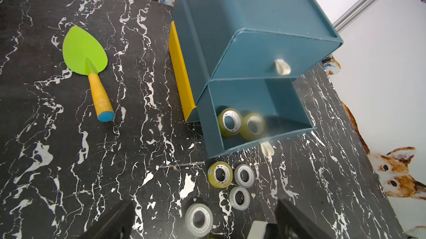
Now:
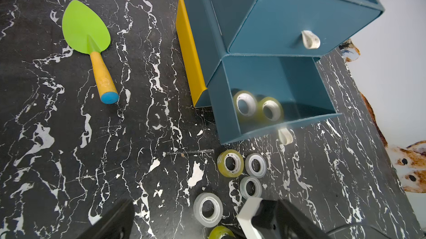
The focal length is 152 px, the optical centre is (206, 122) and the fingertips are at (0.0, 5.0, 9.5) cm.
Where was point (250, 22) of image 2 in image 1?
[228, 56]
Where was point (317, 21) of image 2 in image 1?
[286, 52]
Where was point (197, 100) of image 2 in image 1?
[188, 116]
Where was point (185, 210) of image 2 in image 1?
[177, 221]
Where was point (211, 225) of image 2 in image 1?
[202, 234]
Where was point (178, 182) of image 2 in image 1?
[171, 194]
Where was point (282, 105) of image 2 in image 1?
[265, 120]
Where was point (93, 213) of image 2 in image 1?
[88, 226]
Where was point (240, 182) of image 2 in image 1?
[229, 192]
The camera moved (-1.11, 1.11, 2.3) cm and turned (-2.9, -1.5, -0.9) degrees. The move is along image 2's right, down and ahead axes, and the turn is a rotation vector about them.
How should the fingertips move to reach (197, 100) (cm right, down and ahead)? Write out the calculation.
Match in image 1: (188, 116)
Lens distortion: small
Without the rotation = (188, 116) rotated by (2.9, 1.5, 0.9) degrees = (192, 108)
Disparity in y = 108 - 100 = 8 px, too small to triangulate
Estimated depth: about 27.8 cm
Right of the camera: about -1.6 cm
Down from the camera: about -3.7 cm
Offset = (right, down, depth) - fingertips = (-1.6, -3.7, 27.8) - (0.0, 5.0, 9.5) = (-1.6, -8.7, 18.3) cm
Between the fingers? no
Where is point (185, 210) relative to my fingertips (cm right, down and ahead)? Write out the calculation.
Match in image 1: (177, 221)
Lens distortion: small
Without the rotation = (177, 221) rotated by (2.9, 1.5, 0.9) degrees = (180, 210)
Disparity in x = 180 - 185 = -5 px, too small to triangulate
Estimated depth: about 24.9 cm
Right of the camera: about -3.4 cm
Down from the camera: about 13.6 cm
Offset = (right, down, depth) - fingertips = (-3.4, 13.6, 24.9) - (0.0, 5.0, 9.5) = (-3.4, 8.6, 15.4) cm
Between the fingers? no
